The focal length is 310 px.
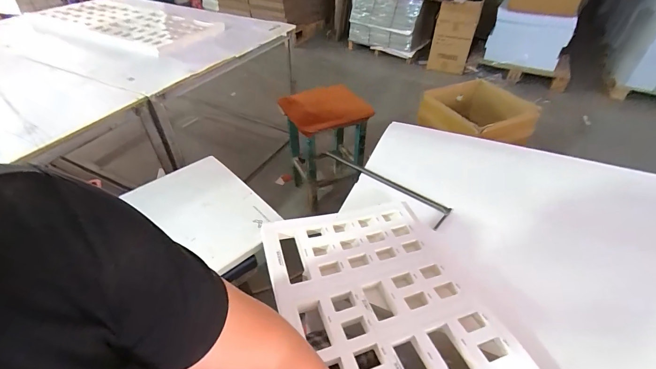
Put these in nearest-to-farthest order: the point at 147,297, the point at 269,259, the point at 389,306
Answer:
the point at 147,297, the point at 389,306, the point at 269,259

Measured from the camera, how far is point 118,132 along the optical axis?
967 mm

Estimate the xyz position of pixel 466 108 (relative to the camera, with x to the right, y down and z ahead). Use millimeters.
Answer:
(643, -355, 1458)

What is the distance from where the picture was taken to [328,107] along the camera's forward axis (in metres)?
1.32

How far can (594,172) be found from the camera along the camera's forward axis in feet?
2.89

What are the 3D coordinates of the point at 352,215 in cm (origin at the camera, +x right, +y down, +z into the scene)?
(6.0, 7.7, 76.9)

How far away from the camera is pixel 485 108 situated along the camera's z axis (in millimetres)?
1434

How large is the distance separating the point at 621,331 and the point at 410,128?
744mm

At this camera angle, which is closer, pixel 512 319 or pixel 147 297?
pixel 147 297

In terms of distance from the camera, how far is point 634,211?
0.80 meters

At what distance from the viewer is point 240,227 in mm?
734

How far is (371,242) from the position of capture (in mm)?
712

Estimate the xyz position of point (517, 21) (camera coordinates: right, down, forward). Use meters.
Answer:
(1.376, -1.182, 2.278)

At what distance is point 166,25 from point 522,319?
1.71 meters

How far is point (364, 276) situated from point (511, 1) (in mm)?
2489

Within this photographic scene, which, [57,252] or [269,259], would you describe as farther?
[269,259]

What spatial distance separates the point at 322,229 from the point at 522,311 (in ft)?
1.49

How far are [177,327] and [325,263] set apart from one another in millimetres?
418

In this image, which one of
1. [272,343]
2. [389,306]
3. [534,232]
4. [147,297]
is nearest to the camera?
[147,297]

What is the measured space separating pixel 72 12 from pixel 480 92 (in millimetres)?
1941

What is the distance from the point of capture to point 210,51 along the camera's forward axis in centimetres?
129.1

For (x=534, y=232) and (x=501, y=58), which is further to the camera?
(x=501, y=58)

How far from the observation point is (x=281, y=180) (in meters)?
1.75
